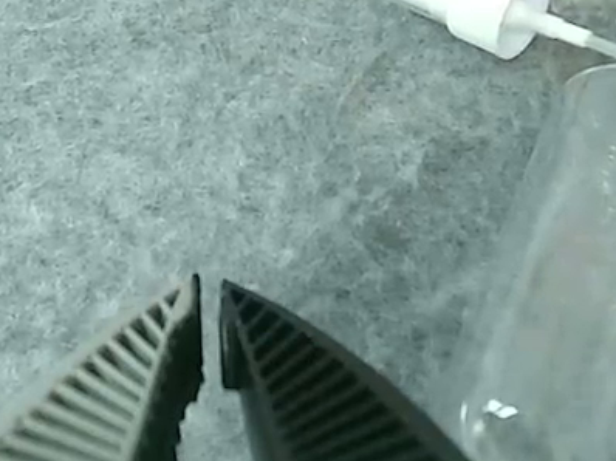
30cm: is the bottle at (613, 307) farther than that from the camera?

no

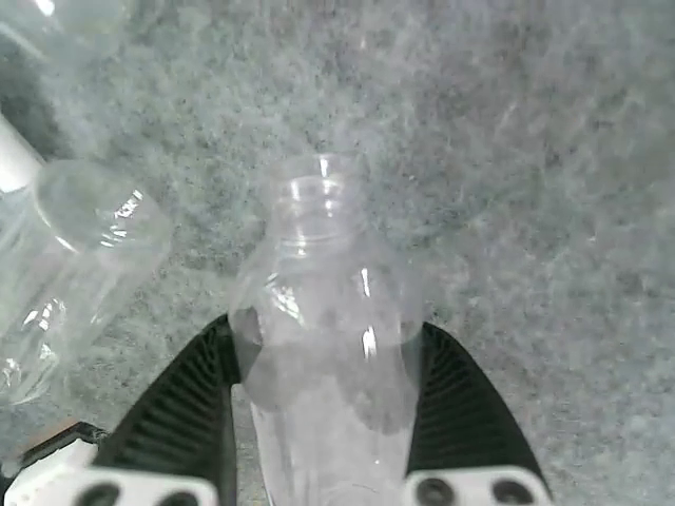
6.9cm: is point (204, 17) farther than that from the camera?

yes

